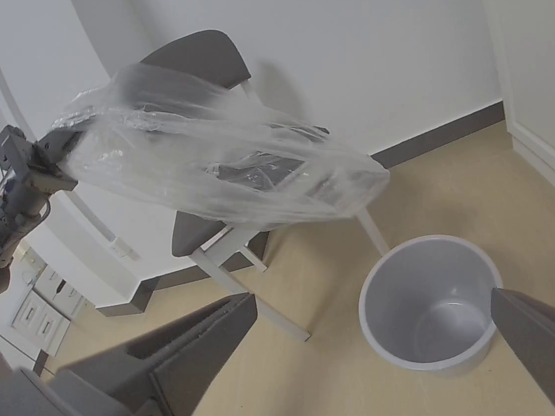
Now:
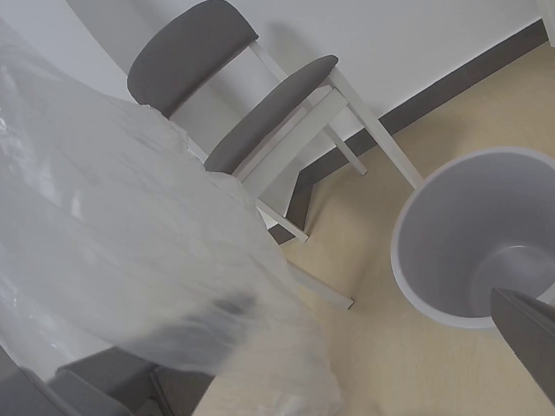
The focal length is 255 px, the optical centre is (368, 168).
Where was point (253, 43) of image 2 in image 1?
[245, 82]
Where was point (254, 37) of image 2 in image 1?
[246, 76]
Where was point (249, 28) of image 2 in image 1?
[243, 67]
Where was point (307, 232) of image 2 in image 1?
[266, 262]
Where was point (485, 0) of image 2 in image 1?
[458, 78]
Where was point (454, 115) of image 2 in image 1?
[413, 175]
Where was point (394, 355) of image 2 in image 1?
[346, 384]
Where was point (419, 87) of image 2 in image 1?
[387, 145]
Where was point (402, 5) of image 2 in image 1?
[385, 71]
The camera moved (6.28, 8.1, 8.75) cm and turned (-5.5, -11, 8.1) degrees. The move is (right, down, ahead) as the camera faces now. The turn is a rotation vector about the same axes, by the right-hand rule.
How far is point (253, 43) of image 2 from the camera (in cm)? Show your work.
Match in image 1: (245, 82)
Lens distortion: too large to triangulate
Estimated depth ~ 68.1 cm
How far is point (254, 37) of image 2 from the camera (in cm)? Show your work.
Match in image 1: (246, 76)
Lens distortion: too large to triangulate
Estimated depth ~ 66.6 cm
